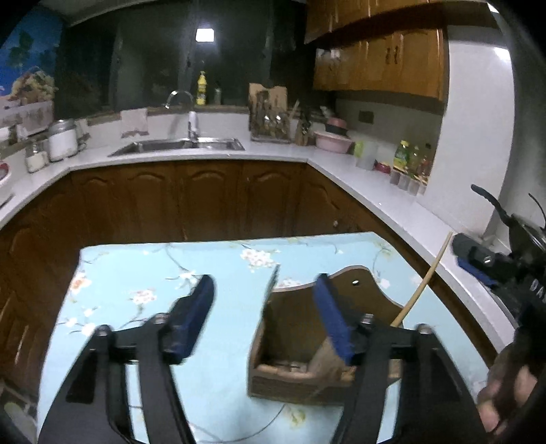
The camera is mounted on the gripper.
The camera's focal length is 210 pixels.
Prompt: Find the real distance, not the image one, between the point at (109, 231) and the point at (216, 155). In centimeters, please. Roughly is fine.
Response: 85cm

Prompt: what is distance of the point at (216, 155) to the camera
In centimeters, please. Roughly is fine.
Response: 102cm

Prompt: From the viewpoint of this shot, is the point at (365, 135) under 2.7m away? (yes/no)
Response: Yes

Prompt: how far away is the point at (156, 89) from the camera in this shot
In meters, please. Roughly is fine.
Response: 1.29m

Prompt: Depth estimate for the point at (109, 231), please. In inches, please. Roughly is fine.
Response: 43in

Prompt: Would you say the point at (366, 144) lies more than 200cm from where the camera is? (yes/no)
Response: No

